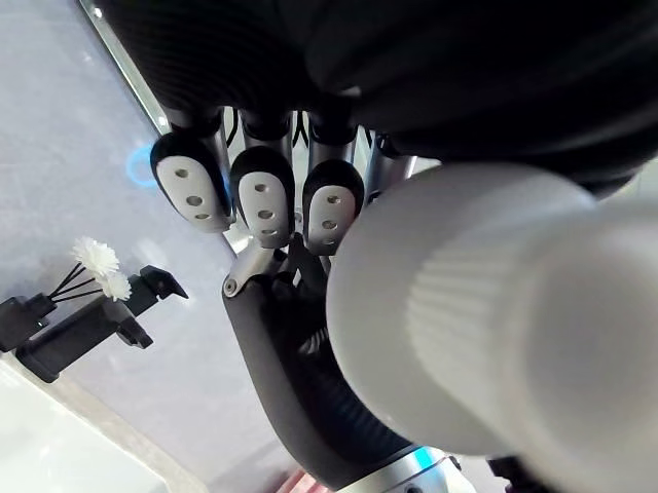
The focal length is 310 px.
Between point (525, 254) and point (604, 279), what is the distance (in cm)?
1.0

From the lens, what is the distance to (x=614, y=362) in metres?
0.043

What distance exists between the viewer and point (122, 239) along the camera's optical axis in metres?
0.415

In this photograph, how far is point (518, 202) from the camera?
54 millimetres

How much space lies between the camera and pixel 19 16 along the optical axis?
31.6 centimetres

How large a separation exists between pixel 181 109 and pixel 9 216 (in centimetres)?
41.7

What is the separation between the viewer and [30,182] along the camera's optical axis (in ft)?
1.130

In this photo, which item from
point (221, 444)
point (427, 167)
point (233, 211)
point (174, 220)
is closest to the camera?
point (427, 167)

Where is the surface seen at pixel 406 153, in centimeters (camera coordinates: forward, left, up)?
(7.0, -1.6, 2.4)

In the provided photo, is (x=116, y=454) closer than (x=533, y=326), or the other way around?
(x=533, y=326)

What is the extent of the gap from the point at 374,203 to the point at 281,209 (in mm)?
48

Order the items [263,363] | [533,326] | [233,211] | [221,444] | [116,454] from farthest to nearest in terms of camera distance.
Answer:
1. [221,444]
2. [116,454]
3. [263,363]
4. [233,211]
5. [533,326]

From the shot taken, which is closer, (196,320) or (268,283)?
(268,283)

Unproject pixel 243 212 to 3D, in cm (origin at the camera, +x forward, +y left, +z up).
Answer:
(11.0, 3.3, 1.6)

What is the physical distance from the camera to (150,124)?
421 mm

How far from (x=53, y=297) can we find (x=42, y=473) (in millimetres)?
181

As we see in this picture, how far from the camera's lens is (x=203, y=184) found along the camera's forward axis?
0.308 feet

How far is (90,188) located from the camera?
384 mm

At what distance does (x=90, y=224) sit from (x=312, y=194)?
1.370 feet

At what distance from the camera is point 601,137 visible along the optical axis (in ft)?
0.153

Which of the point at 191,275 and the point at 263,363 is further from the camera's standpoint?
the point at 191,275

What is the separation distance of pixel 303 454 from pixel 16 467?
0.339 metres

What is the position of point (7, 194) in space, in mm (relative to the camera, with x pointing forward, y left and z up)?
(332, 361, 69)
